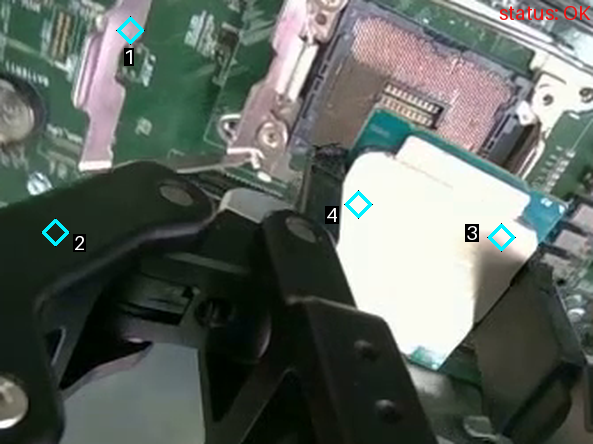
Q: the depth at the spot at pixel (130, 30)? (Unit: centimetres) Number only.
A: 16.1
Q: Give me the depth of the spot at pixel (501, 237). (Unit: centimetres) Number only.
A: 14.7
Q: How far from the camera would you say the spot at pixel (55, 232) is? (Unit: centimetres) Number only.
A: 9.1
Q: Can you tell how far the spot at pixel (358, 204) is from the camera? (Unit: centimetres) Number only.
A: 14.5
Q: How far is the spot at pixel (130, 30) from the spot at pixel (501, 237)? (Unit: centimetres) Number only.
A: 9.3
